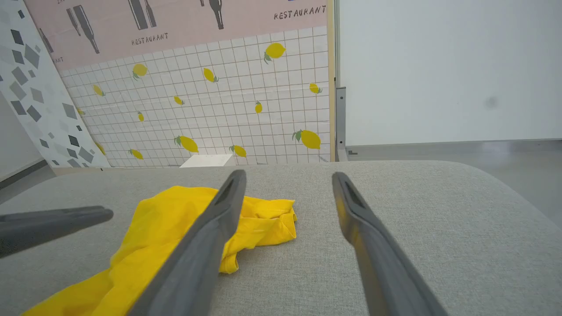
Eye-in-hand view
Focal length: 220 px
[INFO] nearer of the tiled lemon-pattern panel at (228, 118) and the point at (107, 129): the tiled lemon-pattern panel at (228, 118)
[INFO] the point at (187, 19) camera distance: 791 mm
[INFO] camera depth of the point at (488, 46): 818 mm
